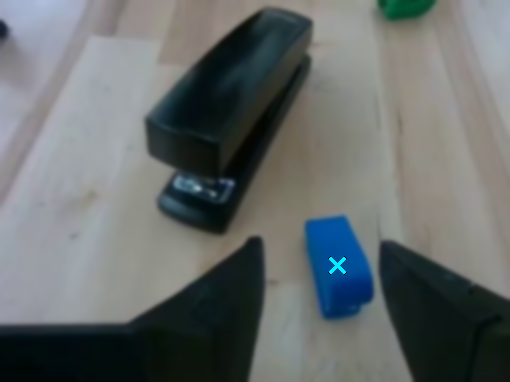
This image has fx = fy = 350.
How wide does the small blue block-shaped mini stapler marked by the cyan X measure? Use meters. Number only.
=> 0.021
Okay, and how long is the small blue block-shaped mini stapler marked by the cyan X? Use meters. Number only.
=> 0.040
